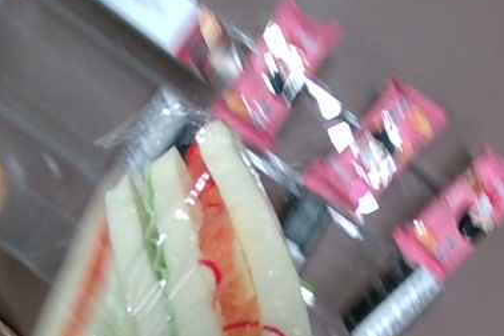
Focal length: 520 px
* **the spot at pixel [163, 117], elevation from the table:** 5.7 inches
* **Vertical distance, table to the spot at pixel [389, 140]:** 2.6 inches
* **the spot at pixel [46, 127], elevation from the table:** 0.0 inches
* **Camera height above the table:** 19.8 inches
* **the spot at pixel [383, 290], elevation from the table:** 5.2 inches
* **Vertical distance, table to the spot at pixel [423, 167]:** 0.0 inches
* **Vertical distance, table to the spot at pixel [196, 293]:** 14.6 inches
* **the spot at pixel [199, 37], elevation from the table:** 4.4 inches
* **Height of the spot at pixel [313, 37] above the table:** 2.5 inches
